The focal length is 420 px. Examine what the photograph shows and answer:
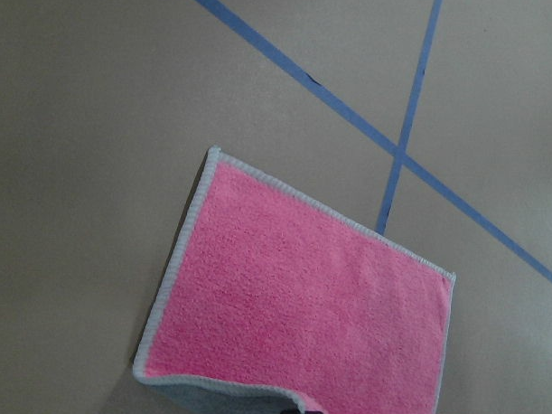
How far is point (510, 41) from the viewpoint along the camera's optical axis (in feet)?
1.489

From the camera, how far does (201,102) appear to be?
0.241 m

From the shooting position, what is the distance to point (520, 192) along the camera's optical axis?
44.3cm

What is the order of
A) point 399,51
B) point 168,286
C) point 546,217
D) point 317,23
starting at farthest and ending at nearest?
1. point 546,217
2. point 399,51
3. point 317,23
4. point 168,286

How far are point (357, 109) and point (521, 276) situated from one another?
268mm

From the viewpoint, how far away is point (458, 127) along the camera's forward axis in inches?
15.19

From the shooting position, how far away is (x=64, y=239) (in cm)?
19.7

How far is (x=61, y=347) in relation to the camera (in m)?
0.193

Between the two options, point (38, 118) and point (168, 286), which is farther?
point (168, 286)

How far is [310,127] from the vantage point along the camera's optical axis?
285mm

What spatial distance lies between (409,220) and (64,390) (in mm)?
262

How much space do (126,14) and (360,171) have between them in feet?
0.601

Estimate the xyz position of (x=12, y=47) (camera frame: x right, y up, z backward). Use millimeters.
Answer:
(-121, 73, -190)

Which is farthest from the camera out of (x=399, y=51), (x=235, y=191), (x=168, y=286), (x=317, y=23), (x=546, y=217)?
(x=546, y=217)

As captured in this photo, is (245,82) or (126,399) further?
(245,82)

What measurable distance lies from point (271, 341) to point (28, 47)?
0.199m

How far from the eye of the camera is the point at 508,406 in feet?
1.313

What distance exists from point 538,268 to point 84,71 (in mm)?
470

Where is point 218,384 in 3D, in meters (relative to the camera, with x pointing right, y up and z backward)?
(-0.027, -0.083, -0.195)

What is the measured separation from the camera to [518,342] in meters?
0.418

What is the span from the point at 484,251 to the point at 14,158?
0.382 metres

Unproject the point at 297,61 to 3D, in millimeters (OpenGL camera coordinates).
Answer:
(15, 98, -284)

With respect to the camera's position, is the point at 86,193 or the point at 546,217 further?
the point at 546,217
